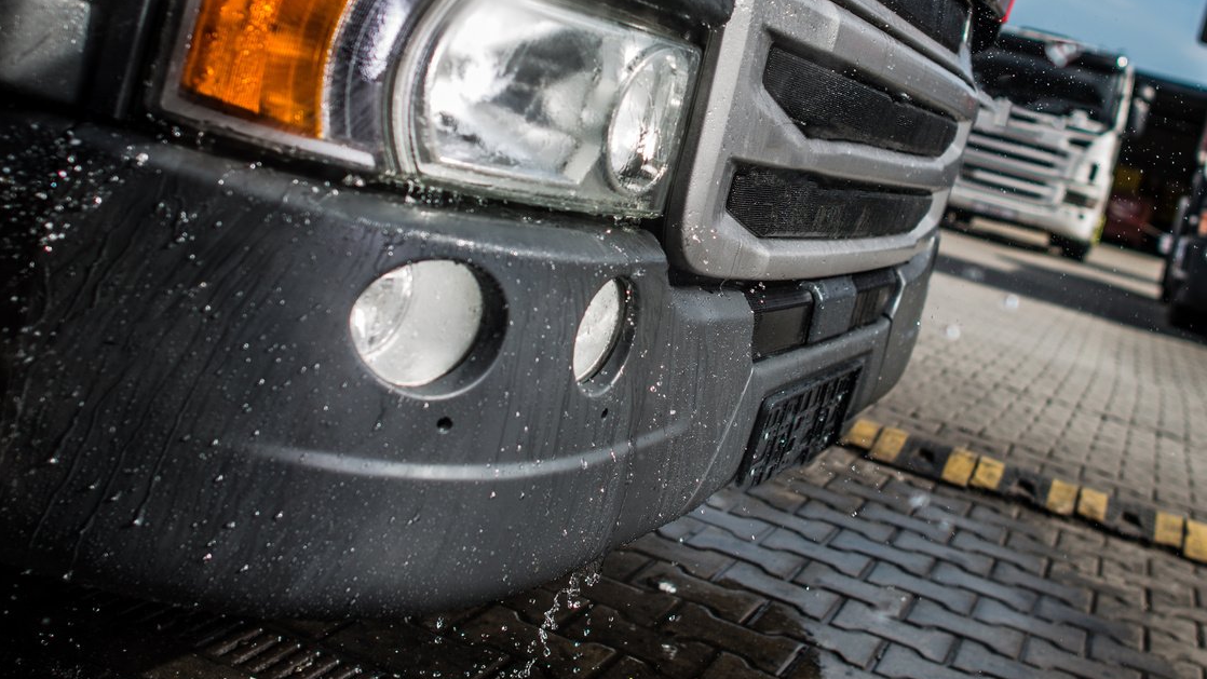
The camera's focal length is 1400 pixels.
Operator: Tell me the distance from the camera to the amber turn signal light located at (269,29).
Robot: 4.8 feet
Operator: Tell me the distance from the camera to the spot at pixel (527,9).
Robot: 5.0 feet
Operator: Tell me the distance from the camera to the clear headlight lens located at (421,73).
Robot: 4.9 feet
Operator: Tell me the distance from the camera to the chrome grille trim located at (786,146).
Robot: 6.5 feet
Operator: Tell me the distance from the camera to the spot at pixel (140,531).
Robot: 4.7 feet
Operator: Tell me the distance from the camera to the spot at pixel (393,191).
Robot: 4.9 feet
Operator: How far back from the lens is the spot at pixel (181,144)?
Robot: 4.8 feet
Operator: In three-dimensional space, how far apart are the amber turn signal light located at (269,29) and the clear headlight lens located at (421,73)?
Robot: 0.5 feet
